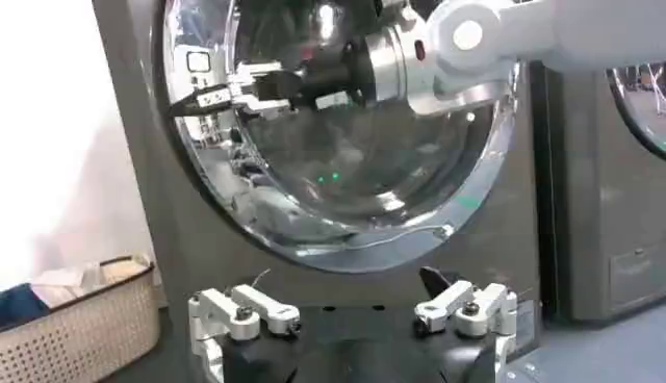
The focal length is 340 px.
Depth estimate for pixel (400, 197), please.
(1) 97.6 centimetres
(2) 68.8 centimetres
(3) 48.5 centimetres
(3) 48.5 centimetres
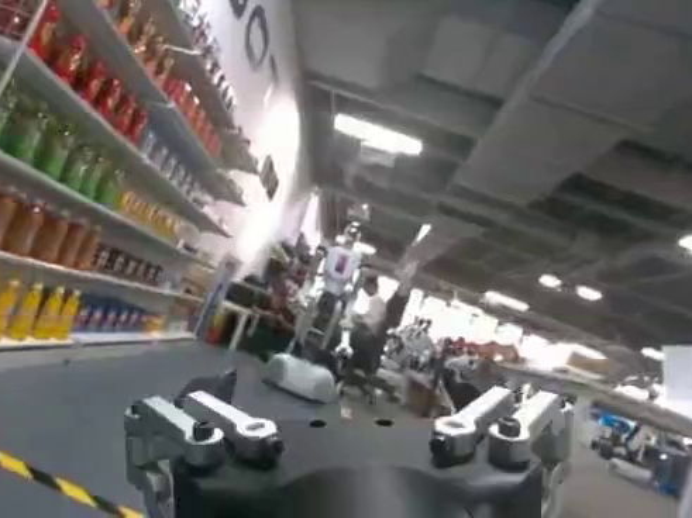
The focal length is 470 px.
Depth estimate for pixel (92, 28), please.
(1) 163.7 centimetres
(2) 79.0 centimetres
(1) 163.7 centimetres
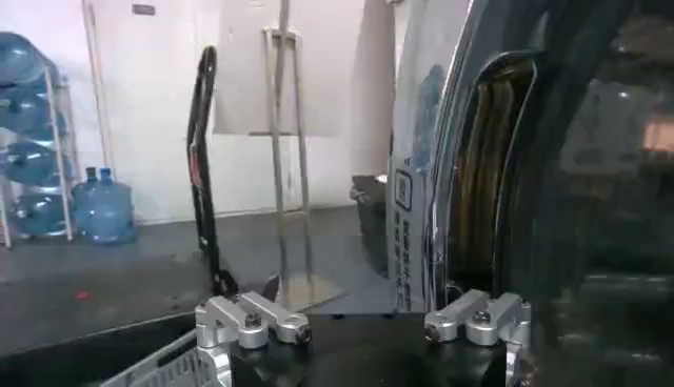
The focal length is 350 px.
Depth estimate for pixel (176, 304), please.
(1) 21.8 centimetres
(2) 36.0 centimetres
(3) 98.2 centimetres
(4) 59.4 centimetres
(3) 98.2 centimetres
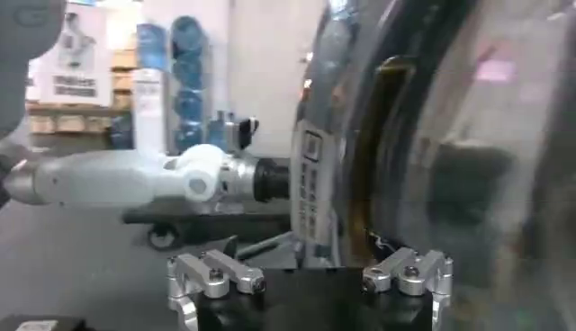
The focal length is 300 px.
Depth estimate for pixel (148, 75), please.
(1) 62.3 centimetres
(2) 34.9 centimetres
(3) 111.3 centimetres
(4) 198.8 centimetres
(4) 198.8 centimetres
